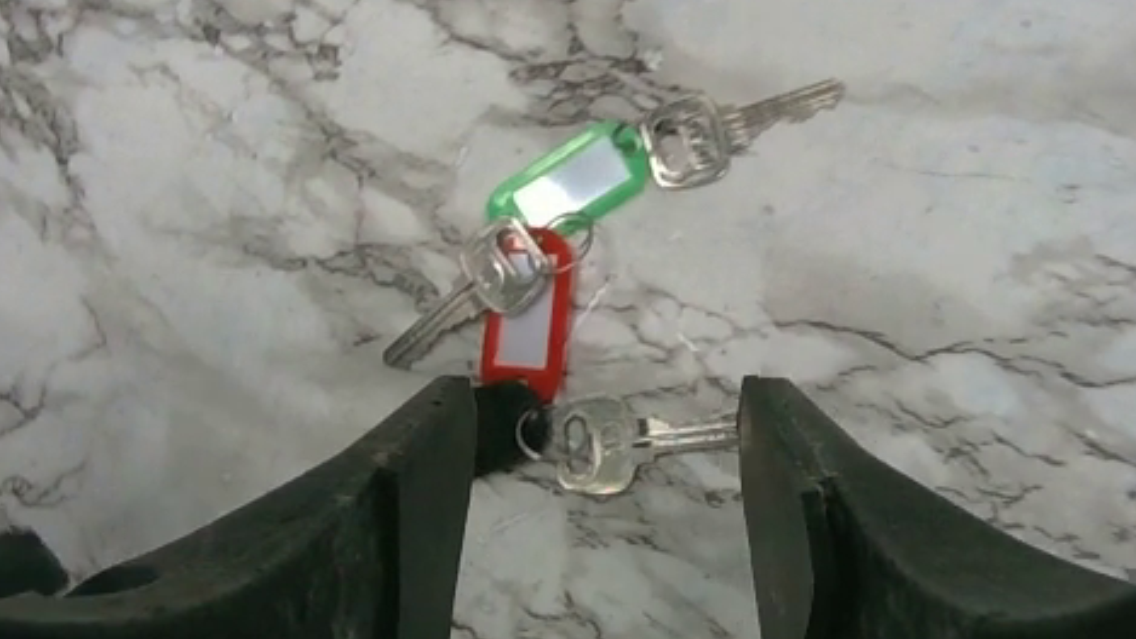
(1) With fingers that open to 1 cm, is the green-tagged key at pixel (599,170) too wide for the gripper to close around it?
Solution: Yes
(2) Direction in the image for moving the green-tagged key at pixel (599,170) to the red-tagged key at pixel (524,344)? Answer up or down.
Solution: down
